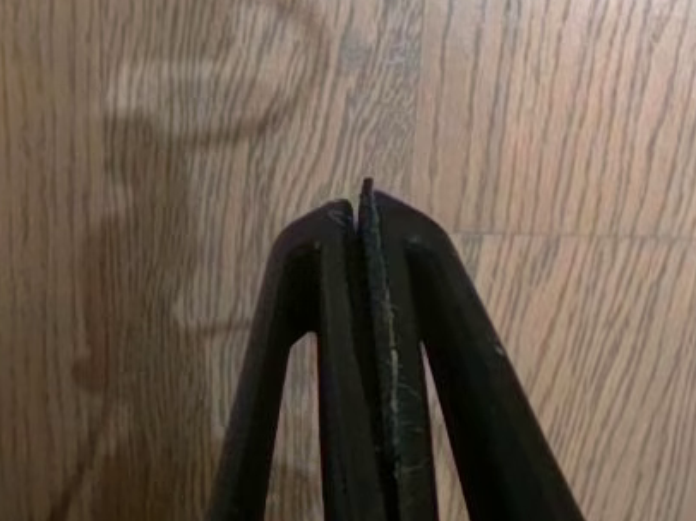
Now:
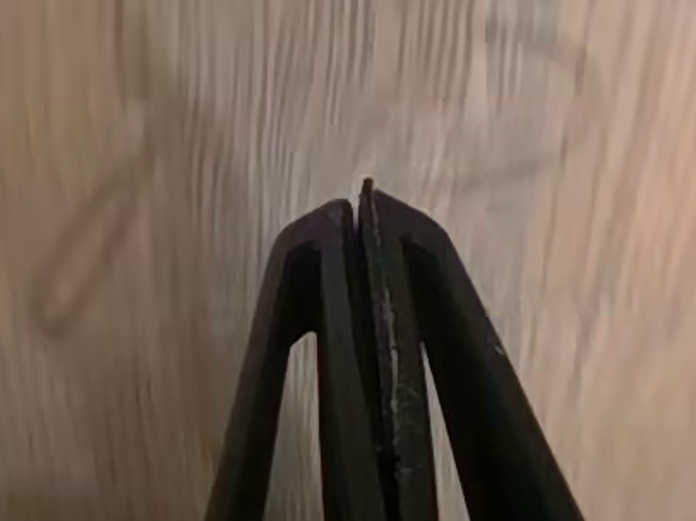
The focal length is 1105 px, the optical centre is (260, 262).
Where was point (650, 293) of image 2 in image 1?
[526, 221]
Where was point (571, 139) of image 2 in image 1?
[447, 55]
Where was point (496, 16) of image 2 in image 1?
out of view
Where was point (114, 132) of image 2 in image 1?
[39, 40]
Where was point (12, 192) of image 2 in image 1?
out of view
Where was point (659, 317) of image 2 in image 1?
[536, 248]
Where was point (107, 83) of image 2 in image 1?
out of view
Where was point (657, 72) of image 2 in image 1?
out of view
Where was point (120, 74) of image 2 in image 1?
out of view
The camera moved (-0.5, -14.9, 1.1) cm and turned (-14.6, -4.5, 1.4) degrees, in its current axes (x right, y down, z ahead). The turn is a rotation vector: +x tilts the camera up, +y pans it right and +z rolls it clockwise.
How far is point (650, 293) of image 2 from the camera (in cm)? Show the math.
In image 1: (526, 221)
Lens distortion: small
Corrected for the turn = (526, 221) rotated by (14.6, 4.5, -1.4) degrees = (630, -83)
Disparity in y = -83 - 293 = -376 px
Pixels from centre = -83 - 262 = -345 px
Depth = (focal length * move down - pixels from centre * move ahead) / disparity = (1105 * (-14.9) - (-345) * 1.1) / (-376) = (-16464.5 - (-379.5)) / (-376) = -16085 / (-376) = 42.8 cm
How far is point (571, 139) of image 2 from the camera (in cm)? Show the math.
In image 1: (447, 55)
Lens distortion: small
Corrected for the turn = (447, 55) rotated by (14.6, 4.5, -1.4) degrees = (549, -271)
Disparity in y = -271 - 139 = -410 px
Pixels from centre = -271 - 262 = -533 px
Depth = (focal length * move down - pixels from centre * move ahead) / disparity = (1105 * (-14.9) - (-533) * 1.1) / (-410) = (-16464.5 - (-586.3)) / (-410) = -15878.2 / (-410) = 38.7 cm
